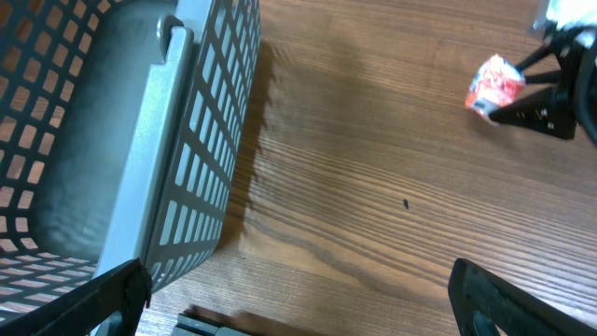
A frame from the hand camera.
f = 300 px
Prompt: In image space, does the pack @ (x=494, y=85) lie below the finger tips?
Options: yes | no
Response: no

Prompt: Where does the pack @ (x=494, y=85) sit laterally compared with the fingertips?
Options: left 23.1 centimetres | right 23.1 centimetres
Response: right 23.1 centimetres

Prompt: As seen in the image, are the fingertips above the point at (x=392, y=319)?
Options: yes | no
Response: yes

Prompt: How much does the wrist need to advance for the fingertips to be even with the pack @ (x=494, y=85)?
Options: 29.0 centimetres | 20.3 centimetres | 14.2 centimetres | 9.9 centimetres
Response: 29.0 centimetres

